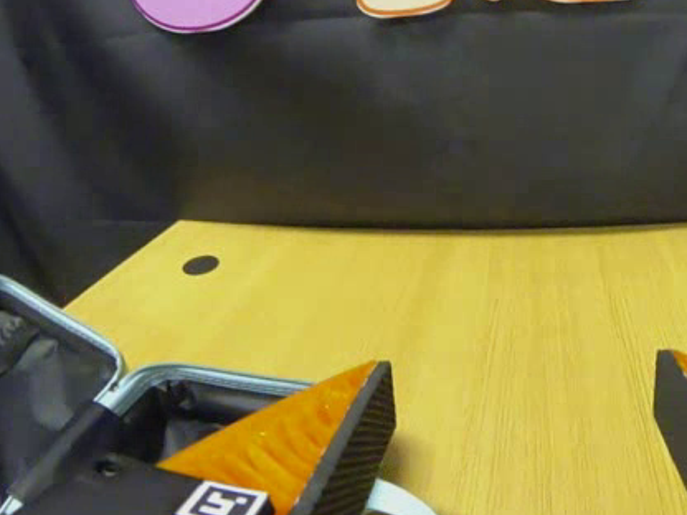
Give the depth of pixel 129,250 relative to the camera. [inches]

I'd estimate 36.1 in.

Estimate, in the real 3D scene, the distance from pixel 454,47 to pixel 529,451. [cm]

Roughly 50.6 cm in a straight line.

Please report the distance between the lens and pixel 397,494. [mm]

Close to 336 mm.

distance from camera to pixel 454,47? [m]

I'd say 0.572 m.

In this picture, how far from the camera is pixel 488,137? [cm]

Pixel 488,137 sits about 63.0 cm away.

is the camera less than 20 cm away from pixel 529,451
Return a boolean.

False

